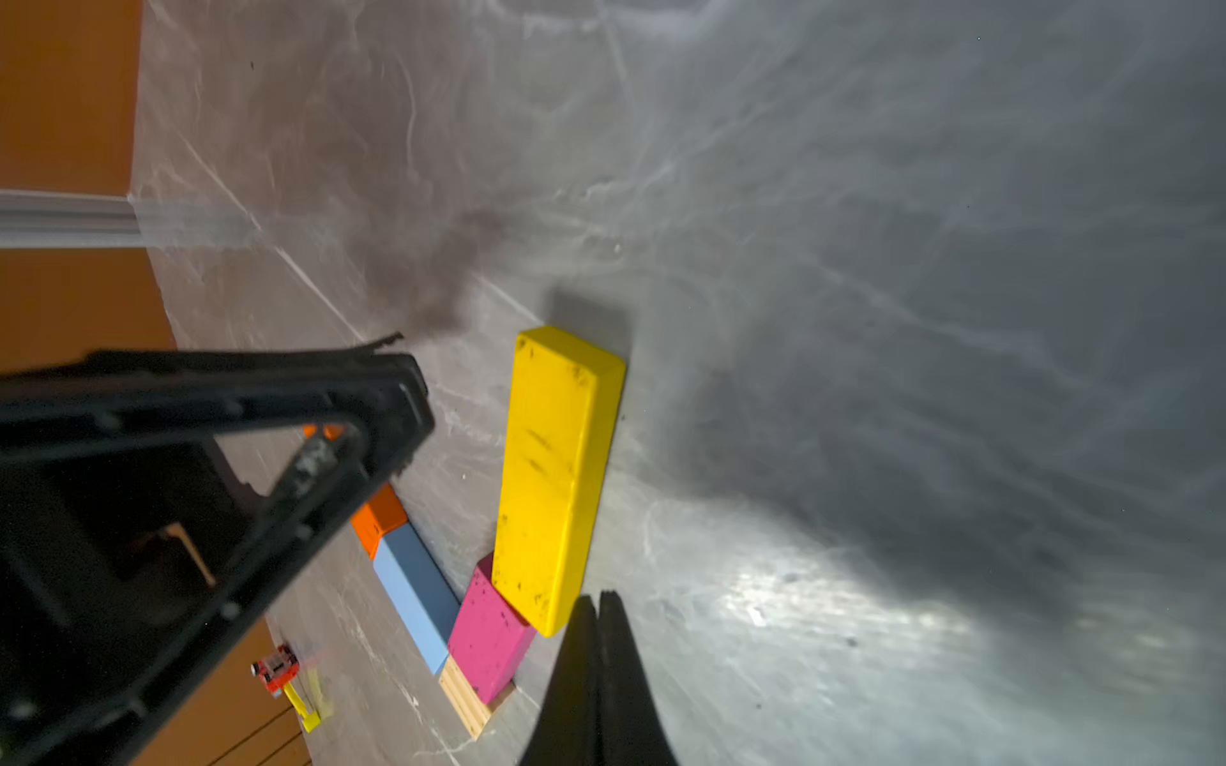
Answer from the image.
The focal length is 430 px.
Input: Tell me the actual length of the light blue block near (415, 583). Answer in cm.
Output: I'd guess 6 cm.
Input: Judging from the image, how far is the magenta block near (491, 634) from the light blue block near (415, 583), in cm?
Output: Just about 6 cm.
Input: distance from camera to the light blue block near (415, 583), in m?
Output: Roughly 0.20 m from the viewpoint.
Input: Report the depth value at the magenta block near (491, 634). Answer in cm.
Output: Estimated at 16 cm.
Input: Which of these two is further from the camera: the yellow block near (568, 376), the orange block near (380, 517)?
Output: That would be the orange block.
